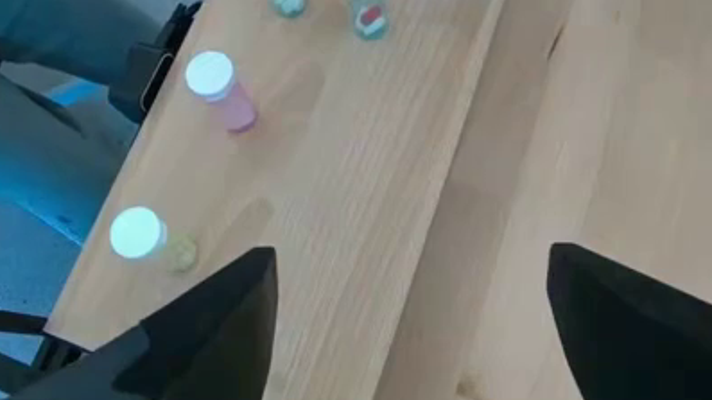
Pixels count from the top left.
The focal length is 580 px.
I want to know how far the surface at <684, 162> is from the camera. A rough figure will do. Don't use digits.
Thirty-eight centimetres.
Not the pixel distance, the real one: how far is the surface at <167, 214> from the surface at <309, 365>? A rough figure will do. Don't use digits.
Thirteen centimetres.
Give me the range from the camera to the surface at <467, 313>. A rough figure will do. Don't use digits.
Thirty-seven centimetres.
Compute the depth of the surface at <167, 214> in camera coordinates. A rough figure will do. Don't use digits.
Thirty-six centimetres.
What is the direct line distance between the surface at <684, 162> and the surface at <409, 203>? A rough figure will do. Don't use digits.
Nineteen centimetres.
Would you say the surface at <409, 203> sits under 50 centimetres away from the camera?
Yes.
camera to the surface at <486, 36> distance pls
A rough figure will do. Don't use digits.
Thirty-seven centimetres.
